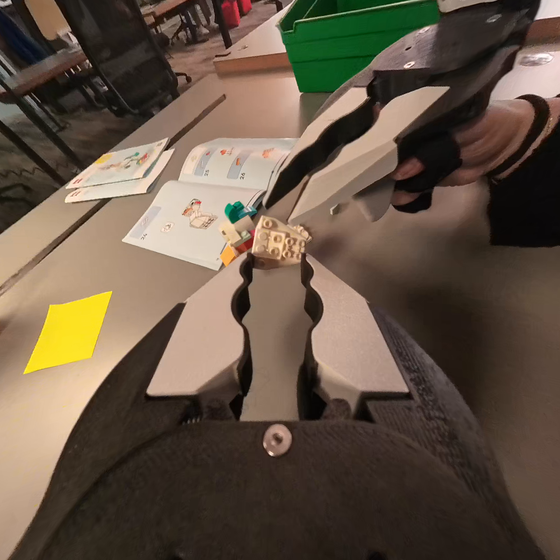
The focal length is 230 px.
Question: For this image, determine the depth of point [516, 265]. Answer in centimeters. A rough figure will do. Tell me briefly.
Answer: Estimated at 18cm.

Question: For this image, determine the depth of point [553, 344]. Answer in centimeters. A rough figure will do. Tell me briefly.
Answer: Estimated at 15cm.

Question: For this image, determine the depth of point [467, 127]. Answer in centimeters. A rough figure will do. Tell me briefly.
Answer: Estimated at 14cm.

